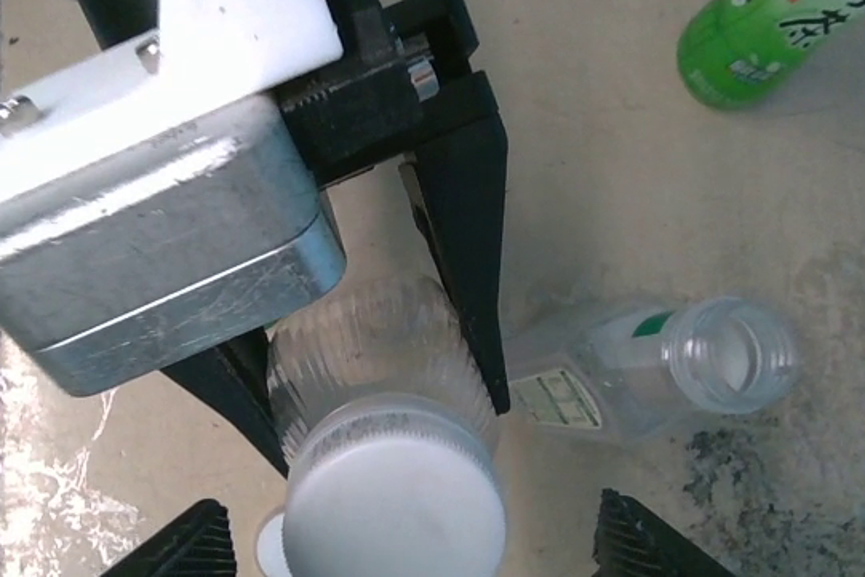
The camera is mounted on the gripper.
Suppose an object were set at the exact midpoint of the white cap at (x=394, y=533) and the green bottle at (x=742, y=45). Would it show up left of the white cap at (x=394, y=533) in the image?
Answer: No
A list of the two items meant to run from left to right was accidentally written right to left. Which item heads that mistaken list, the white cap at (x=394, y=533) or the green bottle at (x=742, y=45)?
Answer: The green bottle
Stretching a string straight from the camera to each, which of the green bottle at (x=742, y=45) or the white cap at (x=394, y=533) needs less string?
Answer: The white cap
